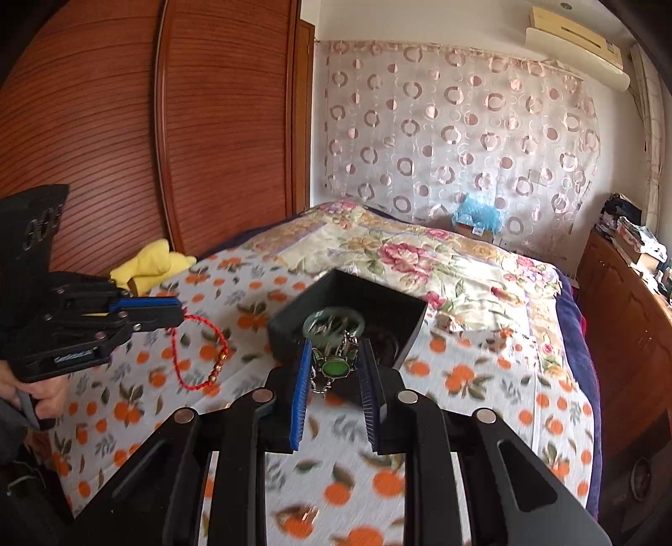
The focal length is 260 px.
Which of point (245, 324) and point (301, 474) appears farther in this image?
point (245, 324)

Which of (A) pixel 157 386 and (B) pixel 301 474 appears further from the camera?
(A) pixel 157 386

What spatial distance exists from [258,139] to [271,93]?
249 millimetres

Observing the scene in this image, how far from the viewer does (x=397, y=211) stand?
2052mm

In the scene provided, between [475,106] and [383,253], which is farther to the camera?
[475,106]

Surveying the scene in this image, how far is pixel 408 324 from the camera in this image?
28.7 centimetres

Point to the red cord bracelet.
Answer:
(198, 357)

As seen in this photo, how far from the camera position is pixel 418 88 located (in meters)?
1.446

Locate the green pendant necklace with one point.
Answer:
[336, 366]

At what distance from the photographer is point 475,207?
168.1 cm

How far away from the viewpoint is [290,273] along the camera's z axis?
0.418m

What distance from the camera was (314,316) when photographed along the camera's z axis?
1.023 ft

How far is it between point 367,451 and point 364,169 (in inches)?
84.17

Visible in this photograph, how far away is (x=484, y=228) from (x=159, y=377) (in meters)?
1.943

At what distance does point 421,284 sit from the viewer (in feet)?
2.958

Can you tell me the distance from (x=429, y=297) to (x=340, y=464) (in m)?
0.736

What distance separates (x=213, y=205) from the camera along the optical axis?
3.133ft

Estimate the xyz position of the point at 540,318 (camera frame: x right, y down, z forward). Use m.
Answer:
(0.773, 0.134, 0.741)

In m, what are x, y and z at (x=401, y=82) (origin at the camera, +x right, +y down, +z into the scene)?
(0.505, -1.519, 1.478)
